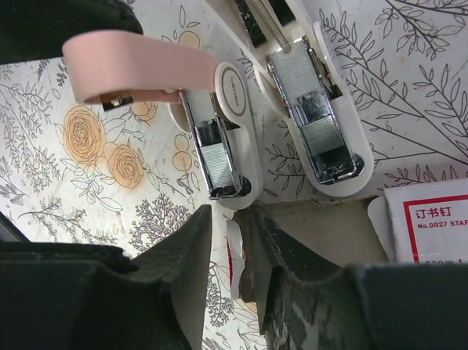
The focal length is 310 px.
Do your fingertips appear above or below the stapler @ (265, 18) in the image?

below

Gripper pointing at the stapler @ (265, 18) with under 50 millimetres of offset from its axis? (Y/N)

N

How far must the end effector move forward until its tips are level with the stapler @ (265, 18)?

2.5 centimetres

